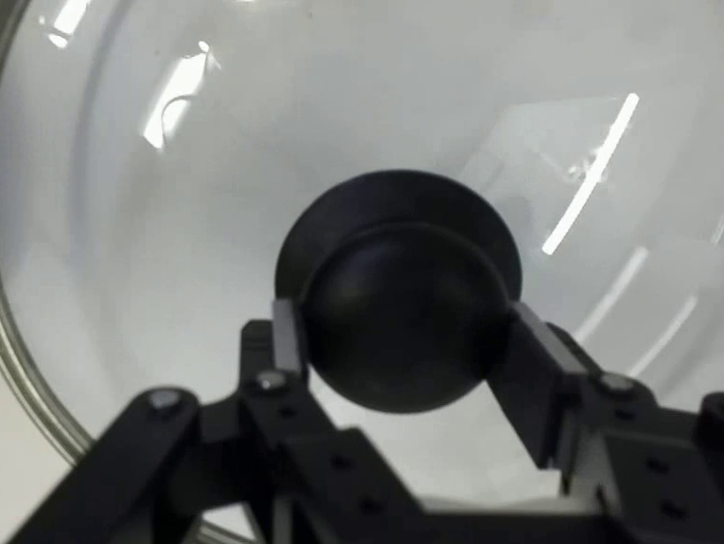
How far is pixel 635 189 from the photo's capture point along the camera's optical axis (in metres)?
0.23

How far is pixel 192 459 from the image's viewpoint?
0.358 ft

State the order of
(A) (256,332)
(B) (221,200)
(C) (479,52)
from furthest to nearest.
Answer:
(B) (221,200)
(C) (479,52)
(A) (256,332)

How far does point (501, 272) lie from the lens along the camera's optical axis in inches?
6.90

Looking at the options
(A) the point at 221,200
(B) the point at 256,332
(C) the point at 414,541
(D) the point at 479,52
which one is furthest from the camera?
(A) the point at 221,200

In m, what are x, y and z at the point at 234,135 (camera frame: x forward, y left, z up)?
(0.222, 0.042, 0.045)

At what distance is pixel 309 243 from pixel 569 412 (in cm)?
6.9

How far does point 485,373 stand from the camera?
0.17 meters

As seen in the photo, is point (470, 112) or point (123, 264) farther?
point (123, 264)

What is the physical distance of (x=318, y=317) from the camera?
164 millimetres

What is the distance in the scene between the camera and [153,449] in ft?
0.33

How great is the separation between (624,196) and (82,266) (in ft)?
0.60

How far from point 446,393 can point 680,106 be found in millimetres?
115

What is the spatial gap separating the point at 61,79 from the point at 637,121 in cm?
18.0

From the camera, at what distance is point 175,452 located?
4.06 inches

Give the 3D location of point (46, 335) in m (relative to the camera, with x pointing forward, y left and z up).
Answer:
(0.254, 0.121, -0.025)

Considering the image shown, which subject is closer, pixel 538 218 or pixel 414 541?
pixel 414 541

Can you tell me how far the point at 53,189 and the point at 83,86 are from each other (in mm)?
38

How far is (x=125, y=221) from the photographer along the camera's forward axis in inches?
9.25

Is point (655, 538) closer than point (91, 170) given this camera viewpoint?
Yes

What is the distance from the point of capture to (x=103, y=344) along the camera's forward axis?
254 millimetres

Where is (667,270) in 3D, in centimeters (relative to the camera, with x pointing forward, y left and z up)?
(23.6, -9.6, 0.1)

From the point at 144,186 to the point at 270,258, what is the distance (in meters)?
0.05
